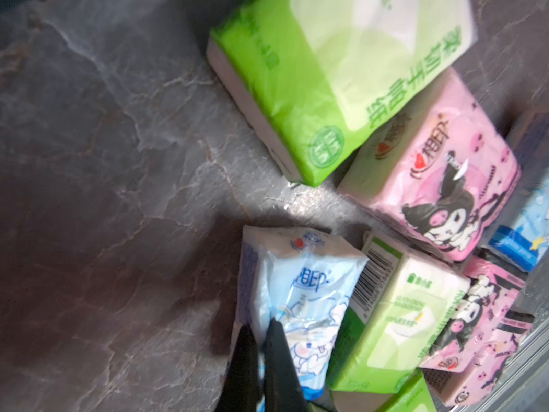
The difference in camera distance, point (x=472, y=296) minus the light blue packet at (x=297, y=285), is 43mm.
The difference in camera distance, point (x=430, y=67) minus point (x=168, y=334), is -25mm.
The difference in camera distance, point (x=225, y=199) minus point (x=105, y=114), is 23mm.
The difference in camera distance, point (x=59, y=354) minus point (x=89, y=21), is 24mm.
